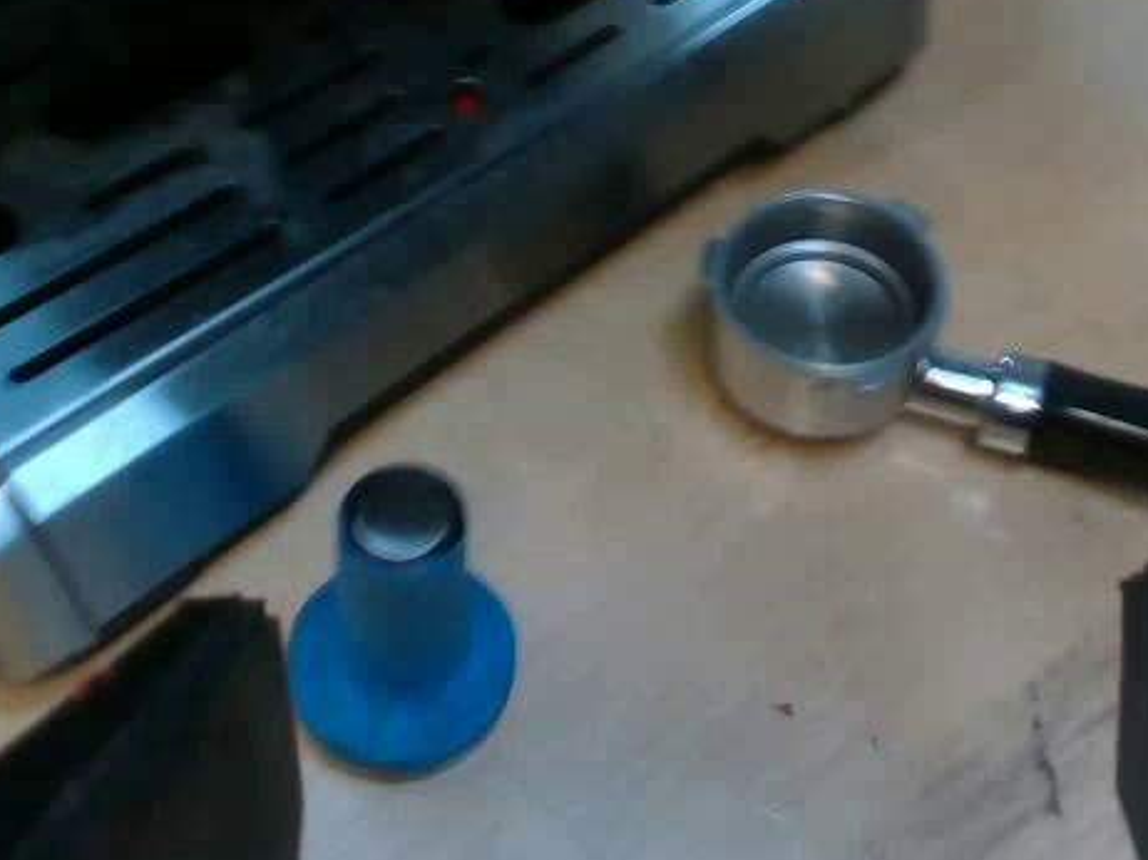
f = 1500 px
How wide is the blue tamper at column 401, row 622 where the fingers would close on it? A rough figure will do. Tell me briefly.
It's about 47 mm across.
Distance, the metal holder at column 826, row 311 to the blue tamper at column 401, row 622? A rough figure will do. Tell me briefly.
It comes to 152 mm.
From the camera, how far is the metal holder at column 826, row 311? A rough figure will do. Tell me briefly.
Roughly 398 mm from the viewpoint.
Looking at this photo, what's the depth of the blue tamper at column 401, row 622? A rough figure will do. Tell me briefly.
Depth: 298 mm.
